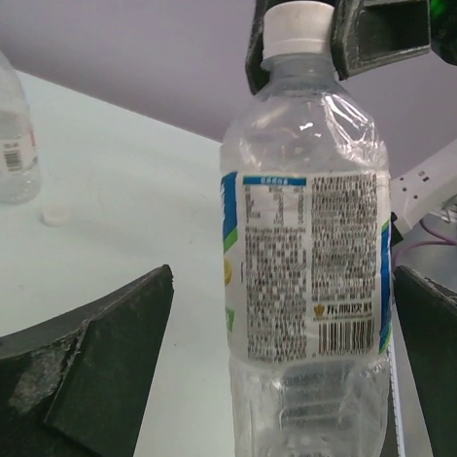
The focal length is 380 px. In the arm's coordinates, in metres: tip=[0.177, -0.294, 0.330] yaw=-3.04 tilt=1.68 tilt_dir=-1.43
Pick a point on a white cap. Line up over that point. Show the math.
White cap: at (297, 26)
Going straight down, the gripper lands at: (281, 276)
Error right in the image ≈ -0.018 m, ignoring height (the point only appears right of the landing spot because of the viewpoint)
Error up in the image ≈ 0.057 m
Image right, in the arm's axes = (cos(yaw), sin(yaw)) = (cos(-3.04), sin(-3.04)) = (-0.995, -0.101)
Image up, in the arm's axes = (-sin(yaw), cos(yaw)) = (0.101, -0.995)
Move = error right × image right + error up × image up = -0.018 × (-0.995, -0.101) + 0.057 × (0.101, -0.995) = (0.024, -0.055) m
Target = tip + move = (0.177, -0.294) + (0.024, -0.055) = (0.201, -0.349) m
Length of the move = √(0.024² + (-0.055)²) = 0.060 m
Lined up to begin with (within 0.02 m)? 0.060 ≥ 0.02, so no
